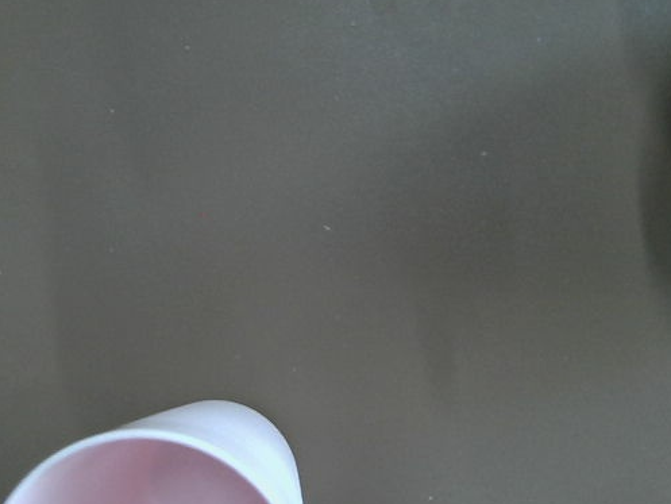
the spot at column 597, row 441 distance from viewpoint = 0.22m
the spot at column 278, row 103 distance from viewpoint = 0.22m
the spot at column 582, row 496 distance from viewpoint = 0.21m
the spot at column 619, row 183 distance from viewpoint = 0.22m
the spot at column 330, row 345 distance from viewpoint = 0.22m
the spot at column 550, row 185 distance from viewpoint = 0.22m
